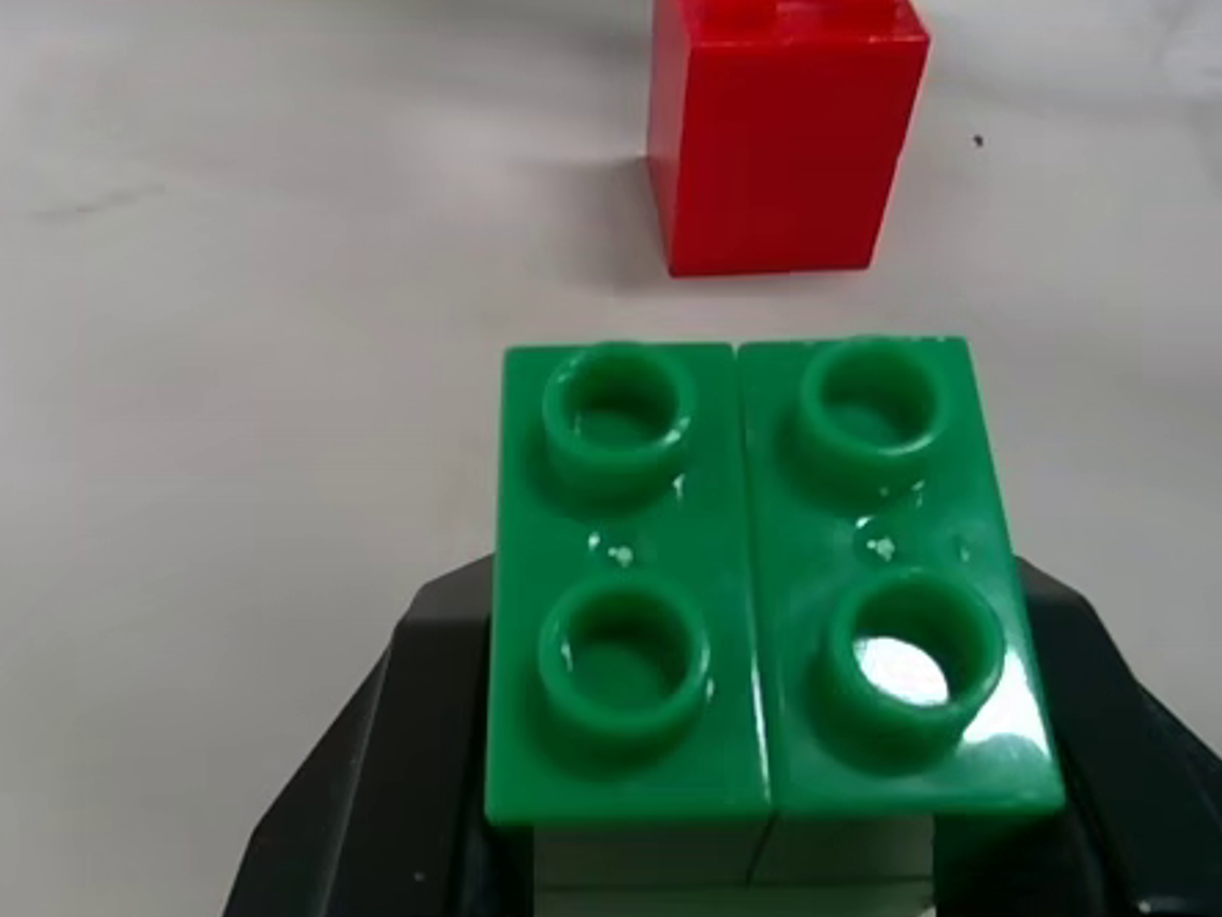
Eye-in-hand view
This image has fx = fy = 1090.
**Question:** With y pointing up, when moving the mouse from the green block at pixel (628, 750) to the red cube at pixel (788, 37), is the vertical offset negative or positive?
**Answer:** Positive

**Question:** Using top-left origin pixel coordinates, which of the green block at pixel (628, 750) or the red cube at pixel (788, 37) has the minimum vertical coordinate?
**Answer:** The red cube

